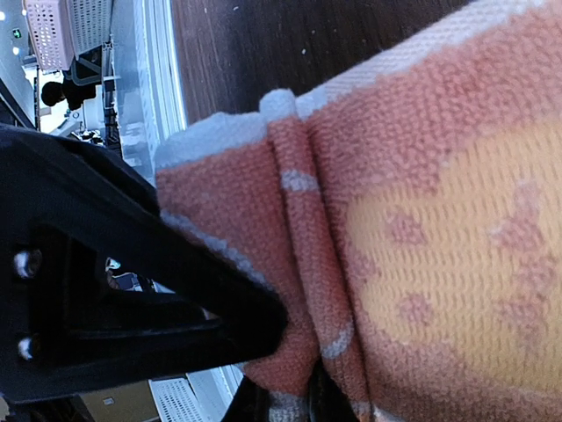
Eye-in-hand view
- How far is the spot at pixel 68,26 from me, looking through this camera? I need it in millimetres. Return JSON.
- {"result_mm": 459}
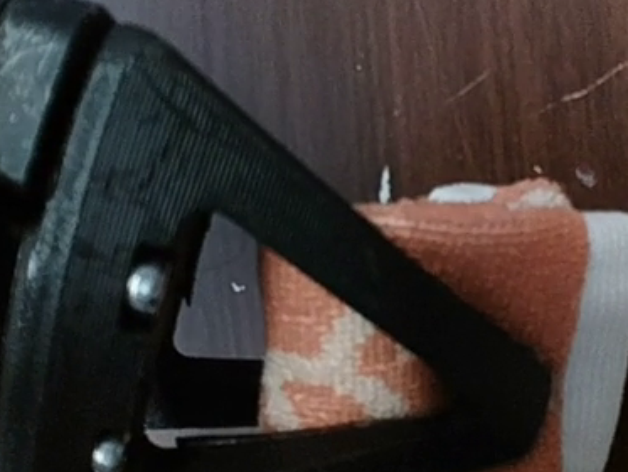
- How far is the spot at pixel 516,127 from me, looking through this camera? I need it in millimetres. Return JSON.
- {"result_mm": 111}
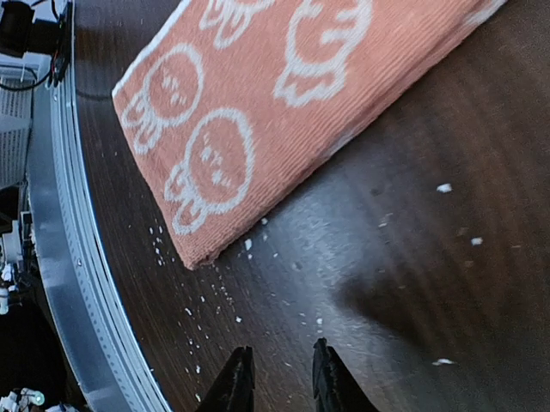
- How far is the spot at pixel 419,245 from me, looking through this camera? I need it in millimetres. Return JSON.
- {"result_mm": 95}
